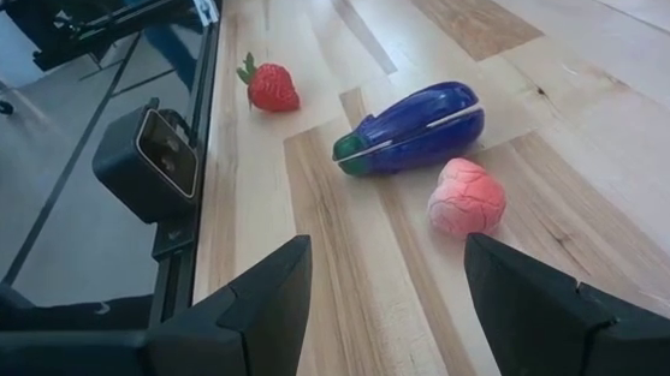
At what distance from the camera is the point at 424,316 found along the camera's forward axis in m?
0.140

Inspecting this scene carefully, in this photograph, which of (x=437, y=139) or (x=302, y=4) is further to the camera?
(x=302, y=4)

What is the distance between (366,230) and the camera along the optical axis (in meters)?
0.177

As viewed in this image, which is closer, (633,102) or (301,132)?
(633,102)

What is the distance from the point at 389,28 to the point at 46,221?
7.189ft

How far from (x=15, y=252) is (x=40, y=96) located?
218.8 centimetres

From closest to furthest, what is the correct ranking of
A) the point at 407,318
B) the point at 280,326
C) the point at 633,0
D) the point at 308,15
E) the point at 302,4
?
the point at 280,326, the point at 407,318, the point at 633,0, the point at 308,15, the point at 302,4

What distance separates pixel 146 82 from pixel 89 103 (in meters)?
0.479

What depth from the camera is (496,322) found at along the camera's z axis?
8.6 cm

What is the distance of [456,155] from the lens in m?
0.182

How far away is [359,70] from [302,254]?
0.212 m

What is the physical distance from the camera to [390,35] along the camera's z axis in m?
0.298

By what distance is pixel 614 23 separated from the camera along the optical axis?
0.712ft

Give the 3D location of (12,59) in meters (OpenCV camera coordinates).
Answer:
(-2.708, -1.084, 3.372)

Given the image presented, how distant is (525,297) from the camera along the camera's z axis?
0.241ft

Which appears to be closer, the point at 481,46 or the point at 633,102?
the point at 633,102

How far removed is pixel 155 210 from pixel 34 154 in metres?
3.010

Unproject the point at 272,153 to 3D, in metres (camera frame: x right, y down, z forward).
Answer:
(-0.038, -0.021, 0.243)

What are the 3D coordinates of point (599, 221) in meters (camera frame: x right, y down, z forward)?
(0.099, 0.013, 0.141)

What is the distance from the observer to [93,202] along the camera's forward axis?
1917mm

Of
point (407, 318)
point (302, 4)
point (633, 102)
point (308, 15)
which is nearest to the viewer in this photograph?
point (407, 318)

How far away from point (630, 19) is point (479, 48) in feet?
0.276

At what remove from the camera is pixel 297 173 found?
0.220 meters
